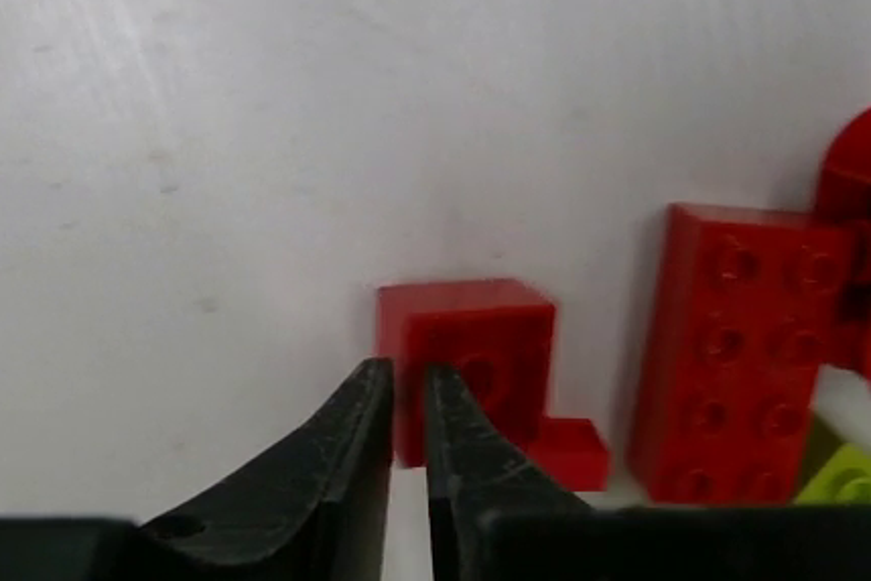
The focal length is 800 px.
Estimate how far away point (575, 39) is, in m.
0.159
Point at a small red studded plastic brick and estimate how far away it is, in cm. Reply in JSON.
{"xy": [750, 279], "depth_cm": 15.5}
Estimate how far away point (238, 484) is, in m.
0.089
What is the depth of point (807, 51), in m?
0.162
